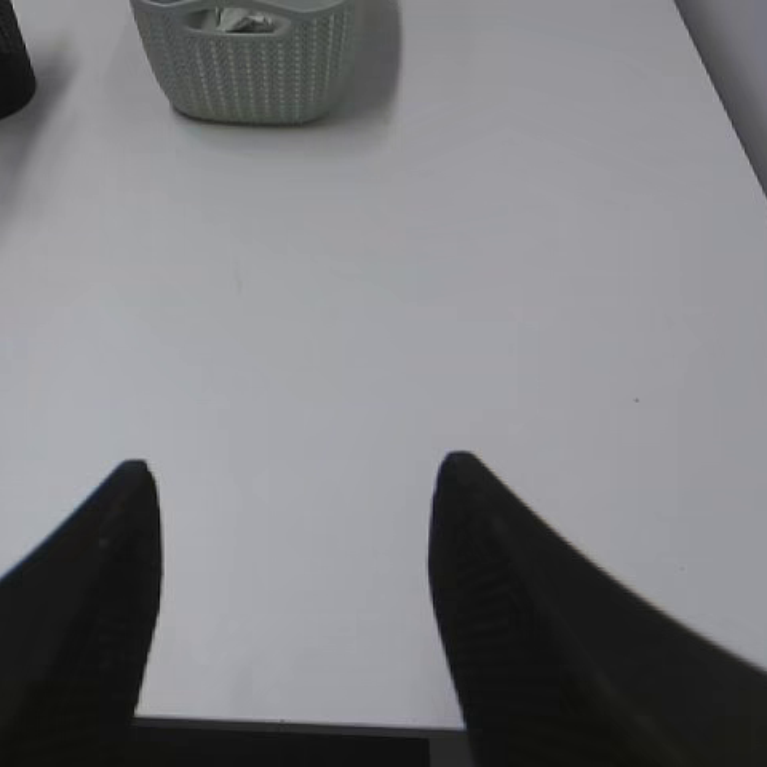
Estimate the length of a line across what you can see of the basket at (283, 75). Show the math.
Physical span ≈ 12.9 cm
Opposite edges: (151, 62), (352, 62)
Span in pixels = 352 - 151 = 201 px
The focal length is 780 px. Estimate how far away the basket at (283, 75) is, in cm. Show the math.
Distance = focal length · physical span / span in pixels = 780 · 12.9 / 201 = 50.1 cm
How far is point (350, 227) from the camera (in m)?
0.467
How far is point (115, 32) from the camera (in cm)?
60.6
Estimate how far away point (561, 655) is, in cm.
7.1
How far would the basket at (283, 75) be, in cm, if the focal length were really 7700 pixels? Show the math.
Distance = focal length · physical span / span in pixels = 7700 · 12.9 / 201 = 494.2 cm
